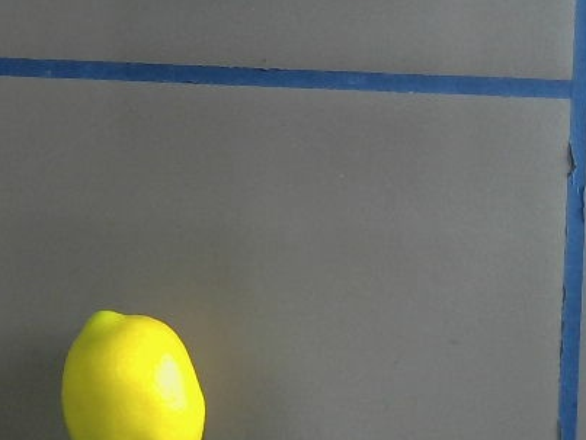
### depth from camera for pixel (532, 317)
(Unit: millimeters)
around 369 millimetres

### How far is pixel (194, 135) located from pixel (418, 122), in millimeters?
around 121 millimetres

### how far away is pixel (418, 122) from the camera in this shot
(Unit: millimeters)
around 362 millimetres

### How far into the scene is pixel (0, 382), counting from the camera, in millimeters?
around 369 millimetres

